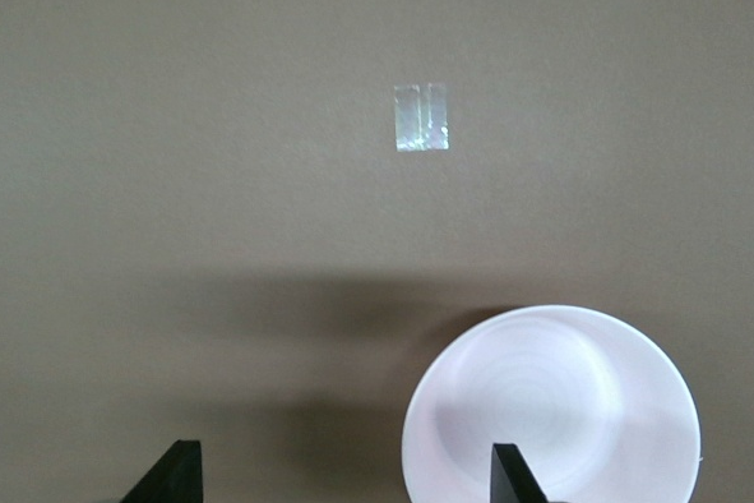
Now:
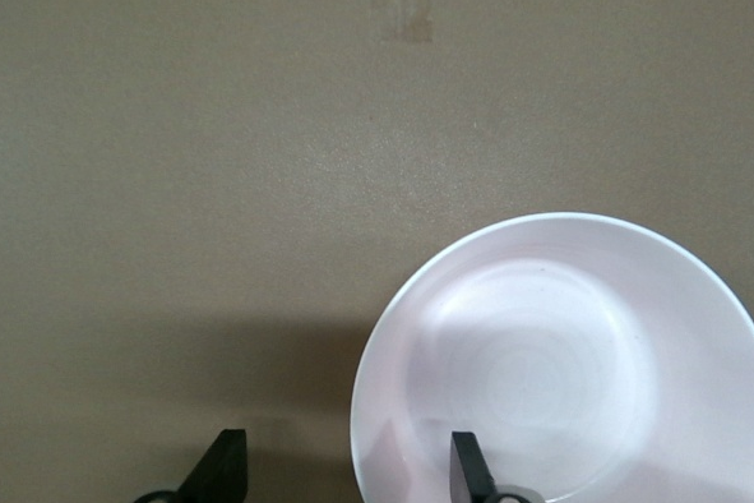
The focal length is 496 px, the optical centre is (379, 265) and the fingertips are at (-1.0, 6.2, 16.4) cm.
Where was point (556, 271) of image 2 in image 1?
[547, 325]
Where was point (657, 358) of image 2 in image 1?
[622, 385]
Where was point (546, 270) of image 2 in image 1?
[540, 323]
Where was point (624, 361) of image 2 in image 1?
[599, 387]
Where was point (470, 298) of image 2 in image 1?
[481, 344]
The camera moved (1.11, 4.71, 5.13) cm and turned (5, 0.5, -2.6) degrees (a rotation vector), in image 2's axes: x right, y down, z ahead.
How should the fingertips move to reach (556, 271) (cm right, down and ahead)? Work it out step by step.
Same point in image 1: (547, 325)
Lens distortion: small
Without the rotation = (547, 325) rotated by (-5, -0.5, 2.6) degrees = (541, 377)
Parallax in y = 377 - 271 = 106 px
Pixels from centre = 377 - 265 = 112 px
Depth = (focal length · move down - pixels from centre · move ahead) / parallax = (496 · 4.71 - 112 · 5.13) / 106 = (2336.16 - 574.56) / 106 = 1761.6 / 106 = 16.6 cm
Right of the camera = (x - centre x) · depth / focal length = (556 - 379) · 16.6 / 496 = 5.9 cm
Down from the camera = (y - centre y) · depth / focal length = (271 - 265) · 16.6 / 496 = 0.2 cm
Offset = (right, down, depth) - fingertips = (5.9, 0.2, 16.6) - (-1.0, 6.2, 16.4) = (6.9, -6.0, 0.2) cm
Between the fingers? no
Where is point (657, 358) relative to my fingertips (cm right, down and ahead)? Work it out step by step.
Same point in image 1: (622, 385)
Lens distortion: small
Without the rotation = (622, 385) rotated by (-5, -0.5, 2.6) degrees = (616, 442)
Parallax in y = 442 - 358 = 84 px
Pixels from centre = 442 - 265 = 177 px
Depth = (focal length · move down - pixels from centre · move ahead) / parallax = (496 · 4.71 - 177 · 5.13) / 84 = (2336.16 - 908.01) / 84 = 1428.15 / 84 = 17.0 cm
Right of the camera = (x - centre x) · depth / focal length = (657 - 379) · 17.0 / 496 = 9.5 cm
Down from the camera = (y - centre y) · depth / focal length = (358 - 265) · 17.0 / 496 = 3.2 cm
Offset = (right, down, depth) - fingertips = (9.5, 3.2, 17.0) - (-1.0, 6.2, 16.4) = (10.5, -3.0, 0.6) cm
Between the fingers? no
